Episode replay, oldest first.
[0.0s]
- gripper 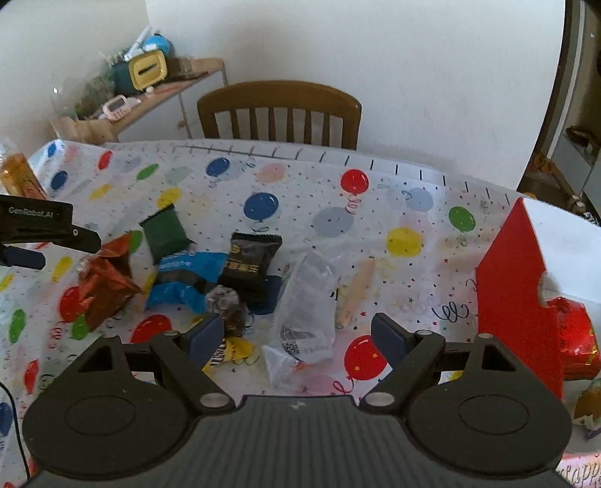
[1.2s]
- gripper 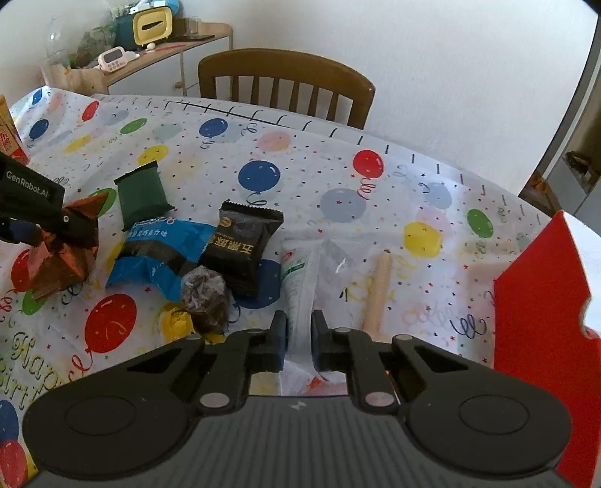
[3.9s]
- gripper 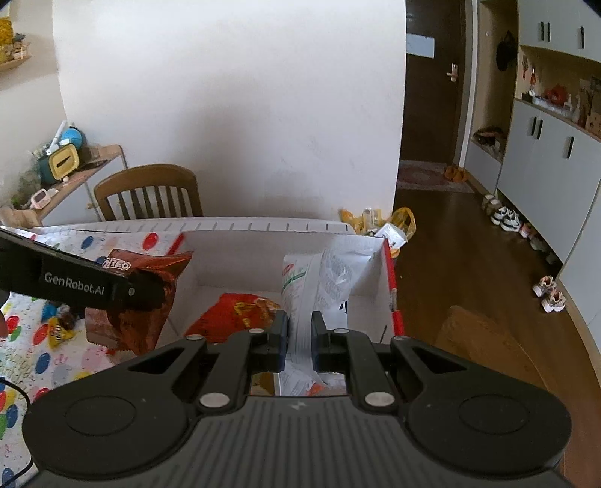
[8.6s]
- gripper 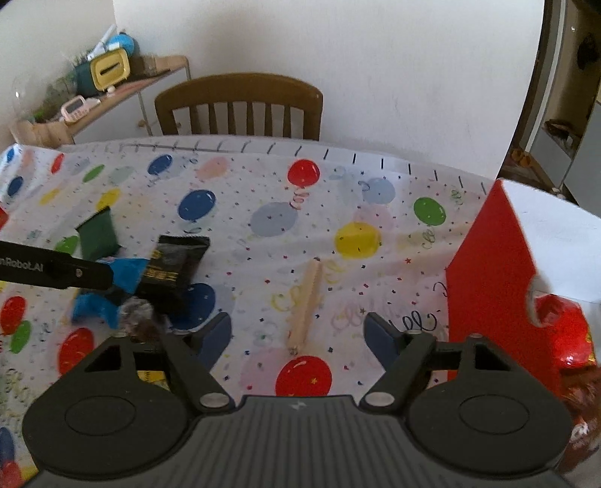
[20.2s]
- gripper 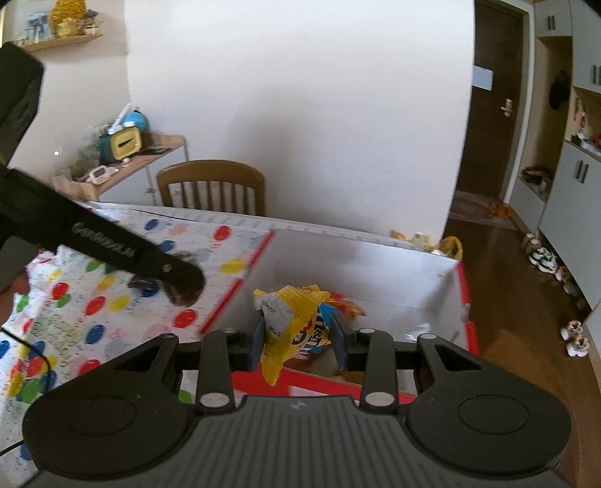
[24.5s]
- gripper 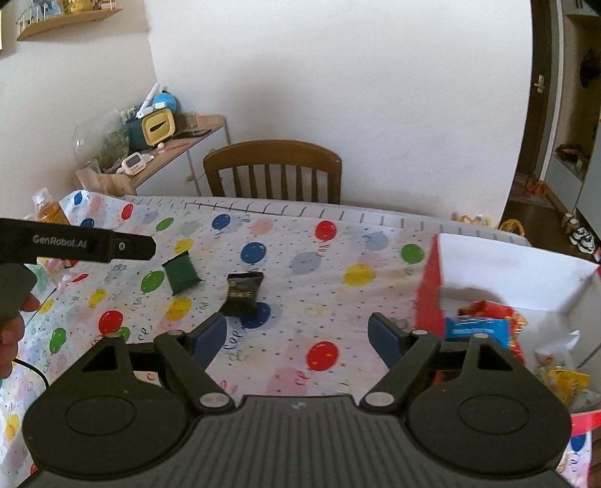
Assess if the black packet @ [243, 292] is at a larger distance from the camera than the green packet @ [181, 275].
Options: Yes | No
No
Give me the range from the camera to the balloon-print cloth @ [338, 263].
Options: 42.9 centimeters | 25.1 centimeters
42.9 centimeters
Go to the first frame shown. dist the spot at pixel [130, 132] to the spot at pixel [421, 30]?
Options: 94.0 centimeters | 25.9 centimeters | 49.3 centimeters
94.0 centimeters
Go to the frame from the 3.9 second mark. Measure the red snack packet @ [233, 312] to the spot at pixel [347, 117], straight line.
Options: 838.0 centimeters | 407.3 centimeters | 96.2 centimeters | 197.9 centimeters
96.2 centimeters
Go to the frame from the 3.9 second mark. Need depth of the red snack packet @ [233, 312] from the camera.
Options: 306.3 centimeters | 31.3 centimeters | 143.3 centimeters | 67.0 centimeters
31.3 centimeters
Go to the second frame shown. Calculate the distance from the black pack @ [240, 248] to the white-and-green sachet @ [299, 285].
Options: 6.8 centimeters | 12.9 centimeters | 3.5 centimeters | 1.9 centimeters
6.8 centimeters
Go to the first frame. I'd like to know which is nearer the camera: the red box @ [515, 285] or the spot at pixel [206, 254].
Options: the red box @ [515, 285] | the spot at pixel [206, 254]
the red box @ [515, 285]
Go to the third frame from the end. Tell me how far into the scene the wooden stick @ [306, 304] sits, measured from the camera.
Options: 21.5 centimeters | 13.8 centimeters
21.5 centimeters
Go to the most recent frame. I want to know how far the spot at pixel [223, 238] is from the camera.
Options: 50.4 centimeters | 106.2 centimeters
50.4 centimeters
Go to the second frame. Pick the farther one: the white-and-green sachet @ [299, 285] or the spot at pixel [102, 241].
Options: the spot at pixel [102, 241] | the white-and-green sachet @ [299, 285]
the spot at pixel [102, 241]
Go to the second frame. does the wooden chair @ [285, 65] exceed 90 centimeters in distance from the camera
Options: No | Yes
No
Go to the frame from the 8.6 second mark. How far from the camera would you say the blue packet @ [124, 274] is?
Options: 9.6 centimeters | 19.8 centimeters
19.8 centimeters
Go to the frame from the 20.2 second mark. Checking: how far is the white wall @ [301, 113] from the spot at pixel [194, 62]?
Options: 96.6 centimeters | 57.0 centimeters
57.0 centimeters
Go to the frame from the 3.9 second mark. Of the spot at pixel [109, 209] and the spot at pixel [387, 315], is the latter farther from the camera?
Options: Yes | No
No
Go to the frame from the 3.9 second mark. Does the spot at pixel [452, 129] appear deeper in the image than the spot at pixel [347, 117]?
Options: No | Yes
Yes
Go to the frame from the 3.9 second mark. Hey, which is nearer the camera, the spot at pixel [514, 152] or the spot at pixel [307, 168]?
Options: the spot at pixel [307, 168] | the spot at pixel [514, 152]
the spot at pixel [307, 168]
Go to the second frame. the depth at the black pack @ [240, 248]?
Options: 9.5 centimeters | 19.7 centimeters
19.7 centimeters
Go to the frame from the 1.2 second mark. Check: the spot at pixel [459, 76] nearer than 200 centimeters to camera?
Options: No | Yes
Yes
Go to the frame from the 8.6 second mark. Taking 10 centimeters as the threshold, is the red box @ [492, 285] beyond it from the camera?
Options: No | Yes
Yes
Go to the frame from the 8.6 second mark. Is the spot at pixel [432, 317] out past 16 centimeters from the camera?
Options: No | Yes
Yes
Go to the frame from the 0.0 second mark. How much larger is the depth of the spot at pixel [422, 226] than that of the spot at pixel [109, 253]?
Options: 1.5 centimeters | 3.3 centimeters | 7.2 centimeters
7.2 centimeters
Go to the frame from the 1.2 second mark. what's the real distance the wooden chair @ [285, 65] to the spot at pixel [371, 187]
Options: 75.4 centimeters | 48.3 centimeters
48.3 centimeters
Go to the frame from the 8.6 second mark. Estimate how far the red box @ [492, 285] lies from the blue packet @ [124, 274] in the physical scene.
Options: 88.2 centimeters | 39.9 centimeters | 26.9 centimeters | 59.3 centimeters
26.9 centimeters
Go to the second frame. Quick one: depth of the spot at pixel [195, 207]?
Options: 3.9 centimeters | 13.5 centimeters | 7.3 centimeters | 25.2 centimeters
25.2 centimeters
